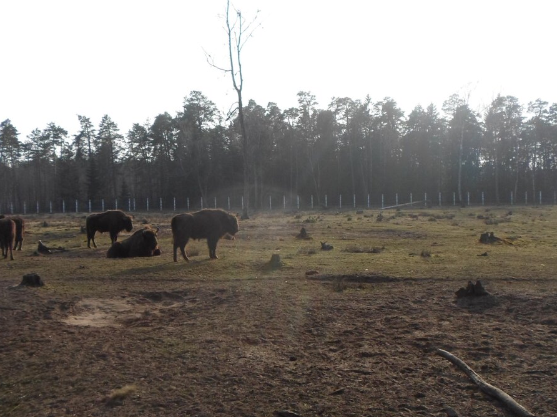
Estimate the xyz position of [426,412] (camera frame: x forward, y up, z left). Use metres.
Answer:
(5.21, -2.12, -1.53)

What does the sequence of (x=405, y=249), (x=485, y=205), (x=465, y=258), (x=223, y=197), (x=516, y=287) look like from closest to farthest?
(x=516, y=287) → (x=465, y=258) → (x=405, y=249) → (x=485, y=205) → (x=223, y=197)

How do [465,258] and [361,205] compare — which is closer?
[465,258]

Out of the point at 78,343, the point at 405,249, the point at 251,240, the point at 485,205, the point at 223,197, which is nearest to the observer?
the point at 78,343

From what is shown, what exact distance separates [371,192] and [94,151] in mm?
42853

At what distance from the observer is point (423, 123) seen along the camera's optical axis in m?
71.5

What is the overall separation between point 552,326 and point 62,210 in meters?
71.4

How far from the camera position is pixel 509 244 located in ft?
59.0

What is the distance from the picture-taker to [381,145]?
7180 centimetres

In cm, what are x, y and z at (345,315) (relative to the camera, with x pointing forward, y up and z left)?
(878, -186, -116)

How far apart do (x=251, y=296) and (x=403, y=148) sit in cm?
6578

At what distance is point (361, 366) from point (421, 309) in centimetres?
293

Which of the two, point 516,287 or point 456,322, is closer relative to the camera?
point 456,322

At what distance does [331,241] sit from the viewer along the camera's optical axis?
66.0 feet

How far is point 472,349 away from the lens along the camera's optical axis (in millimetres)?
6907

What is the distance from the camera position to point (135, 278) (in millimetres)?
12779

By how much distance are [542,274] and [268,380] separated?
27.0ft

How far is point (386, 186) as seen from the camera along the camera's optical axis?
7142 cm

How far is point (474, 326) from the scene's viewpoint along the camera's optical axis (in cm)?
791

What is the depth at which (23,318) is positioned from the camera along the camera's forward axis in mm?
8848

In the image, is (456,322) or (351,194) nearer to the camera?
(456,322)

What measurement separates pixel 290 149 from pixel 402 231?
48.9 m

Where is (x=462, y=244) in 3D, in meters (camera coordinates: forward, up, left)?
(18.31, -1.32, -6.70)
